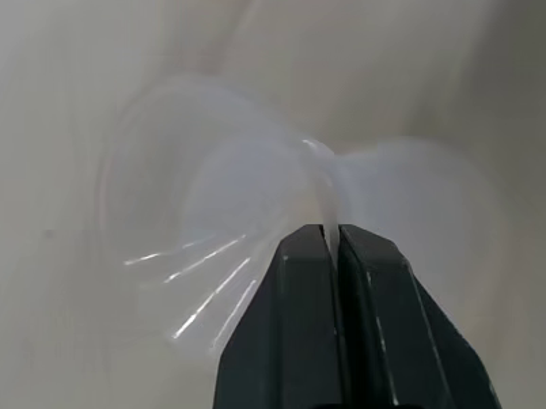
Prompt: Is the point at 461,42 nearer to the camera than the point at 378,333, or the other way round? Answer in a sentence.
Response: Pretty sure it's the point at 378,333.

Prompt: Need the farther of the point at 299,287 and the point at 251,12 from the camera. Answer in a sentence.
Response: The point at 251,12 sits farther back.

Prompt: Could you estimate how far the point at 402,306 is from the camera, in millimeters? Tell me briefly.
Response: About 68 mm.

Prompt: Roughly how far is the point at 322,303 from the point at 378,333 in the actual scene, in millimeters? Answer in a sentence.
Response: The distance is about 8 mm.

Prompt: How far is the point at 461,42 located from the point at 402,306, in millimeters? Answer in a sentence.
Response: I'd say 239 mm.

